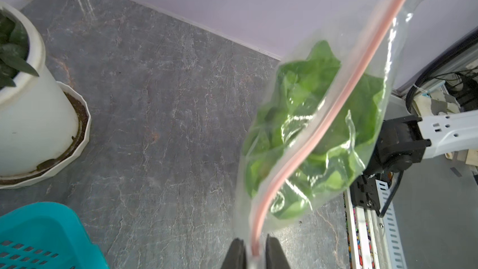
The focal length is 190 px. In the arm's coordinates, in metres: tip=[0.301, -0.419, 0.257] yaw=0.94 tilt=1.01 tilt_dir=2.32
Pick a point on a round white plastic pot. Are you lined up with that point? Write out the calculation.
Round white plastic pot: pixel (27, 118)
Spot straight below the gripper: (206, 254)
Gap right in the image ≈ -0.216 m
Gap up in the image ≈ 0.120 m
Image right, in the arm's axes = (cos(yaw), sin(yaw)) = (cos(0.94), sin(0.94)) = (0.590, 0.808)
Image up, in the arm's axes = (-sin(yaw), cos(yaw)) = (-0.808, 0.590)
Move = gap right × image right + gap up × image up = -0.216 × (0.590, 0.808) + 0.120 × (-0.808, 0.590) = (-0.224, -0.104) m
Goal = tip + move = (0.301, -0.419) + (-0.224, -0.104) = (0.077, -0.523) m
Length of the move = √((-0.224)² + (-0.104)²) = 0.247 m
Lined up (within 0.02 m)? 0.247 ≥ 0.02, so no
